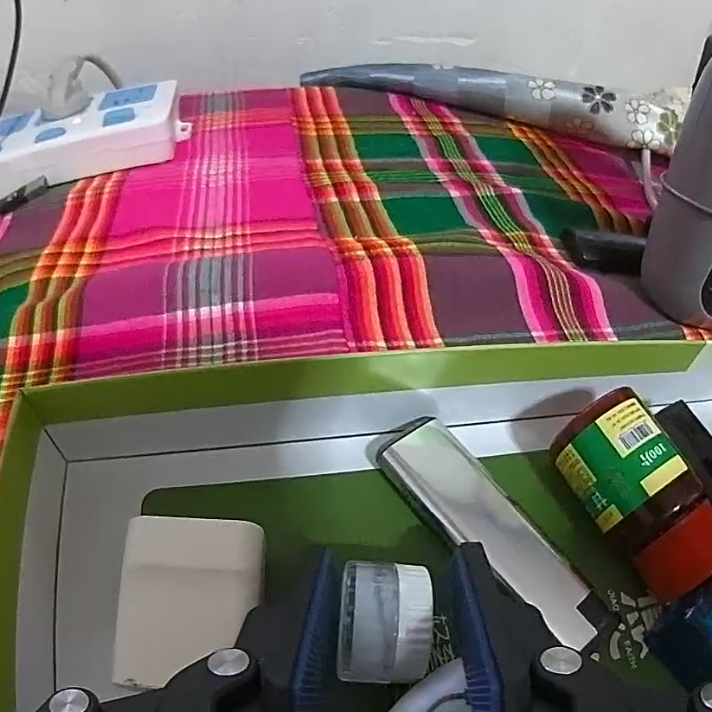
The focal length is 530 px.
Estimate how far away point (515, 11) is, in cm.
40.1
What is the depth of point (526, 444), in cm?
16.0
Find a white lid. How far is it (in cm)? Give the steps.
Location: (384, 619)
Edges: (339, 621), (433, 626)
Span in the image = √((433 − 339)² + (626 − 621)²) = 94 px
Real span ≈ 1.9 cm
Distance = focal length × real span ÷ span in the image = 530 × 1.9 ÷ 94 = 10.7 cm
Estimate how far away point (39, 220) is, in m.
0.208
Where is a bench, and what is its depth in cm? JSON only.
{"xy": [233, 250], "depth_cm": 20.0}
